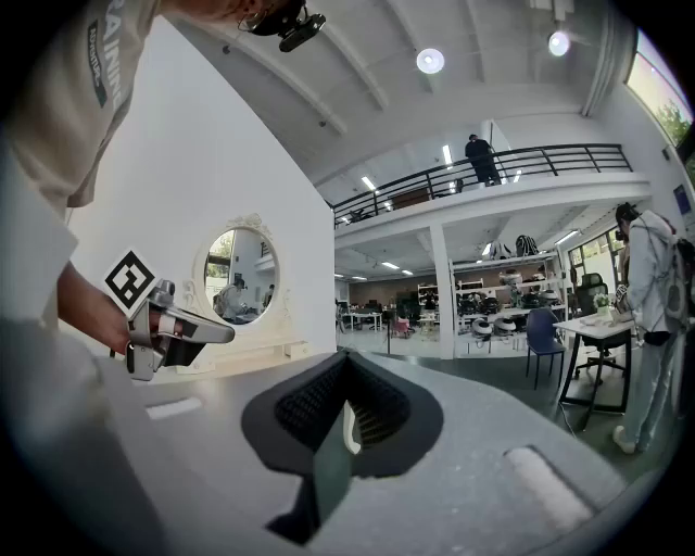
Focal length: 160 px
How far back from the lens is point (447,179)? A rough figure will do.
About 2.7m
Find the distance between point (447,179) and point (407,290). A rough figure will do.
About 3.8m
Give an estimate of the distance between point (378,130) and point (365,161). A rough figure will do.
About 0.9m
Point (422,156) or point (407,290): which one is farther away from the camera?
Point (407,290)
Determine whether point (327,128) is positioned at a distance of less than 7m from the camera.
Yes
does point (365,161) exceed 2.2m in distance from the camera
Yes
